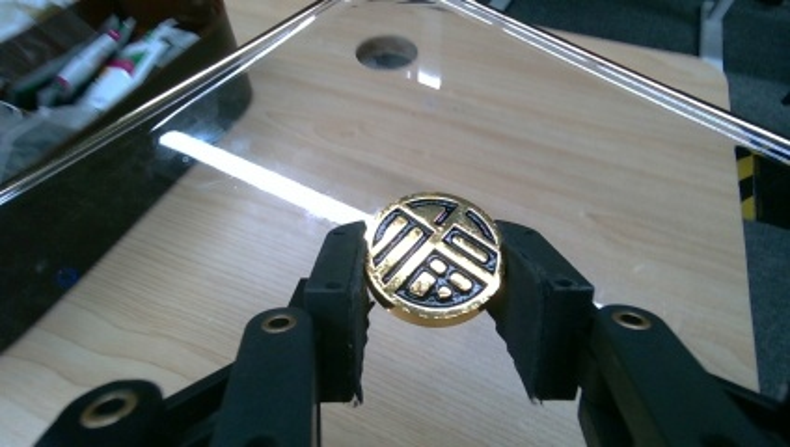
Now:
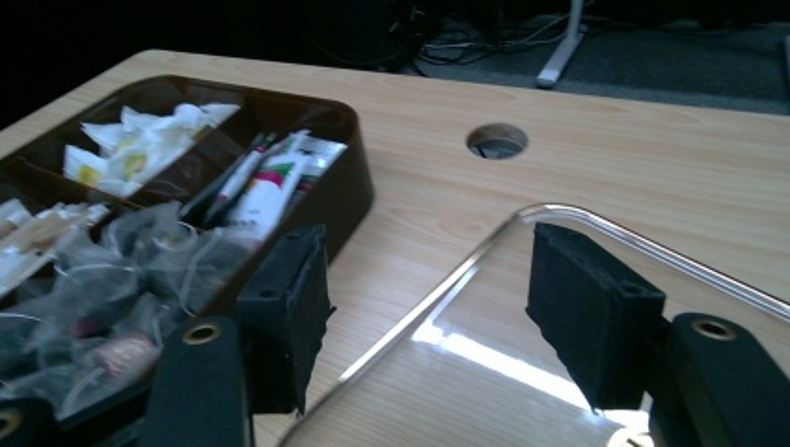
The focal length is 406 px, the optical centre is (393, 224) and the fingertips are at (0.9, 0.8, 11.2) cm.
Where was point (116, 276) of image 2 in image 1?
out of view
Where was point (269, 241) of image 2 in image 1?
[98, 121]
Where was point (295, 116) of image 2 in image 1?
[167, 5]
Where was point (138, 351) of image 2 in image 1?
out of view
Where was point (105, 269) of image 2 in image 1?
out of view
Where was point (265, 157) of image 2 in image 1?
[122, 45]
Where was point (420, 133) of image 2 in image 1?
[310, 40]
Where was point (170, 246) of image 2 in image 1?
out of view
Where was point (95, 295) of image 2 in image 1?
out of view
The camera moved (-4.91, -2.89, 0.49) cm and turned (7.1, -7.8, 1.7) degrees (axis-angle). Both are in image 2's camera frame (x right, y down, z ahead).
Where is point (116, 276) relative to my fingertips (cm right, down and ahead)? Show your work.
In image 1: out of view, so can't triangulate
Depth ~ 21.7 cm
Right of the camera ~ -15.0 cm
Down from the camera ~ 2.8 cm
Offset = (right, down, depth) - fingertips = (-15.0, 2.8, 21.7) - (0.9, 0.8, 11.2) = (-15.9, 2.0, 10.5) cm
If I closed now, would that point be between the fingertips? no
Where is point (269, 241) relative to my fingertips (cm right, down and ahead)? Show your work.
In image 1: (98, 121)
Lens distortion: small
With the camera's turn undone = (98, 121) rotated by (-7.1, 7.8, -1.7) degrees = (178, 186)
Parallax in x = 178 - 269 = -91 px
Pixels from centre = 178 - 393 = -215 px
Depth = (focal length * move right - pixels from centre * move ahead) / parallax = (406 * (-4.91) - (-215) * 0.49) / (-91) = (-1993.46 - (-105.35)) / (-91) = -1888.11 / (-91) = 20.7 cm
Right of the camera = (x - centre x) * depth / focal length = (269 - 393) * 20.7 / 406 = -6.3 cm
Down from the camera = (y - centre y) * depth / focal length = (241 - 224) * 20.7 / 406 = 0.9 cm
Offset = (right, down, depth) - fingertips = (-6.3, 0.9, 20.7) - (0.9, 0.8, 11.2) = (-7.2, 0.1, 9.5) cm
If I closed now, would that point be between the fingertips? no
